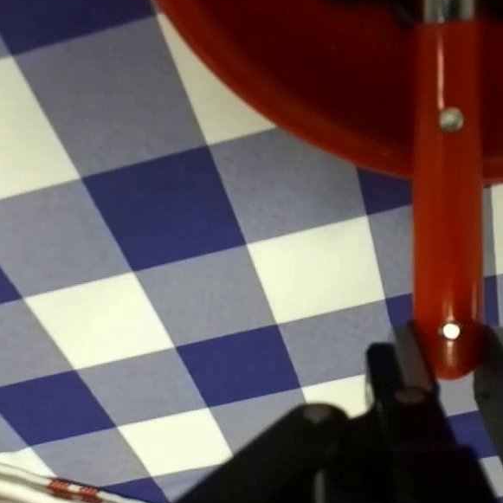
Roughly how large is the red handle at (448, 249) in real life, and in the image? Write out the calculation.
Physical span ≈ 8.5 cm
Edges: (448, 22), (448, 377)
Span in the image = 377 − 22 = 355 px
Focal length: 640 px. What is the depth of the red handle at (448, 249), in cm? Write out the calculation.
Distance from the camera = focal length × physical span / span in the image = 640 × 8.5 / 355 = 15.3 cm
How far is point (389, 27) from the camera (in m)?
0.172
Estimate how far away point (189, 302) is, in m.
0.243
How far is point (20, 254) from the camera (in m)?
0.223
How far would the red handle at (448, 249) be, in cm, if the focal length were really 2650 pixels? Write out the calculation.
Distance from the camera = focal length × physical span / span in the image = 2650 × 8.5 / 355 = 63.5 cm
